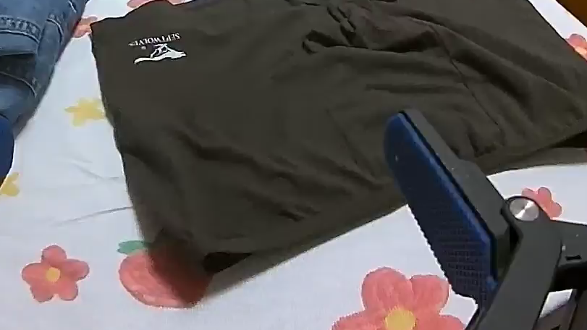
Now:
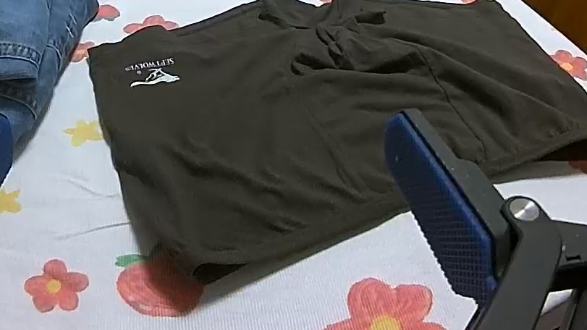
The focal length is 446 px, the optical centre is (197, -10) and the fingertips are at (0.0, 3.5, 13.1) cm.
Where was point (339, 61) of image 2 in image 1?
[352, 39]
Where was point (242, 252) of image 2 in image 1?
[252, 240]
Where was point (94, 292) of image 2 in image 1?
[95, 281]
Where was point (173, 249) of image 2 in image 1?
[180, 237]
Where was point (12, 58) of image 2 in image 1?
[11, 33]
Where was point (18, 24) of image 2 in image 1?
out of view
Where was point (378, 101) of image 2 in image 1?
[392, 83]
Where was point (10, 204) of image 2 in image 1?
[8, 187]
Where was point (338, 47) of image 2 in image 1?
[350, 24]
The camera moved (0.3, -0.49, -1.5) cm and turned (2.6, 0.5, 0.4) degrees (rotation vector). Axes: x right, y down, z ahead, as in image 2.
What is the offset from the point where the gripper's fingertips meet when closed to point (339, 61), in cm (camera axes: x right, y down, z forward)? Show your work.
In image 1: (352, 39)
Lens distortion: small
Corrected for the turn = (352, 39) rotated by (-2.6, -0.5, -0.4) degrees = (349, 58)
Parallax in x = 349 - 339 = 10 px
Pixels from centre = 349 - 197 = 152 px
Depth = (focal length · move right - pixels from centre · move ahead) / parallax = (446 · 0.3 - 152 · (-1.5)) / 10 = (133.8 - (-228)) / 10 = 361.8 / 10 = 36.2 cm
Right of the camera ≈ 12.0 cm
Down from the camera ≈ 6.0 cm
Offset = (right, down, depth) - fingertips = (12.0, 6.0, 36.2) - (0.0, 3.5, 13.1) = (12.0, 2.5, 23.1) cm
Would the fingertips close on that exact spot? no
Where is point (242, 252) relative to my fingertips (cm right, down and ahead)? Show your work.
In image 1: (252, 240)
Lens distortion: too large to triangulate
Depth by eye ≈ 21.1 cm
Right of the camera ≈ 2.5 cm
Down from the camera ≈ 14.2 cm
Offset = (right, down, depth) - fingertips = (2.5, 14.2, 21.1) - (0.0, 3.5, 13.1) = (2.5, 10.7, 8.0) cm
Would the fingertips close on that exact spot? no
